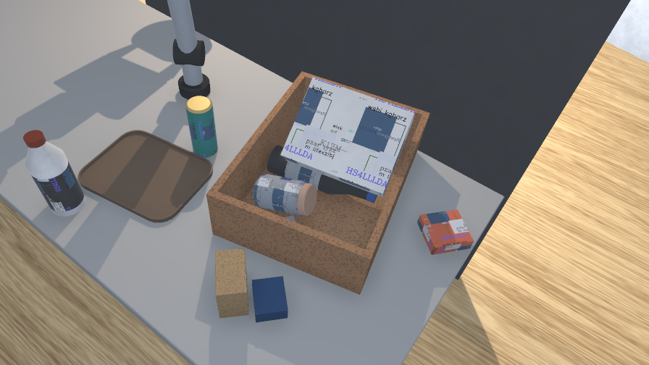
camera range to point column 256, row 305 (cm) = 77
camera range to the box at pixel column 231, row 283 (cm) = 73
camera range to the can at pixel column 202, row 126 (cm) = 94
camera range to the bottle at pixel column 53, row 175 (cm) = 80
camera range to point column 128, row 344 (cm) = 140
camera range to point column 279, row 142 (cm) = 103
